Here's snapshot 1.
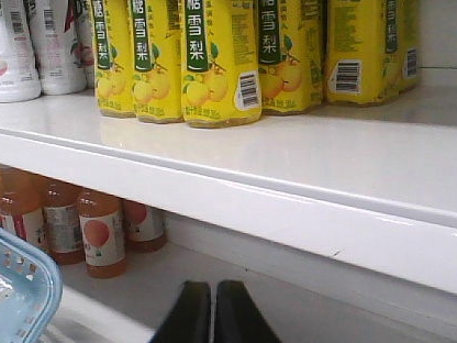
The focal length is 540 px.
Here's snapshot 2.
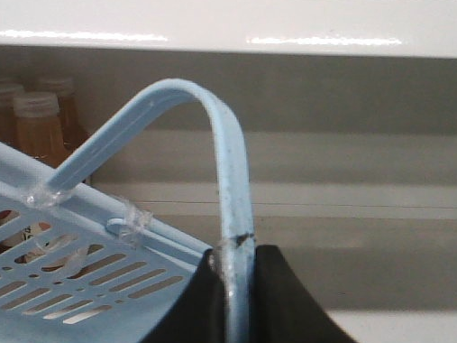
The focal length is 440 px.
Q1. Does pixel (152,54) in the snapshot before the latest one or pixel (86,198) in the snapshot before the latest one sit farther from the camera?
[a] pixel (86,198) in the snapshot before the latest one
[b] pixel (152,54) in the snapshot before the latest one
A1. a

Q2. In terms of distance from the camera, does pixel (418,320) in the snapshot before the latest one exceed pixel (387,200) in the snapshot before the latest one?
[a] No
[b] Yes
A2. b

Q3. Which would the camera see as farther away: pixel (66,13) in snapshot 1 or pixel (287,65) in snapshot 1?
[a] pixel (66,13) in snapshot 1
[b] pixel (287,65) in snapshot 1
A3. a

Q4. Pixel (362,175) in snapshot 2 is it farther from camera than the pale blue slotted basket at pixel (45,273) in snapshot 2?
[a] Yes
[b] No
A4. a

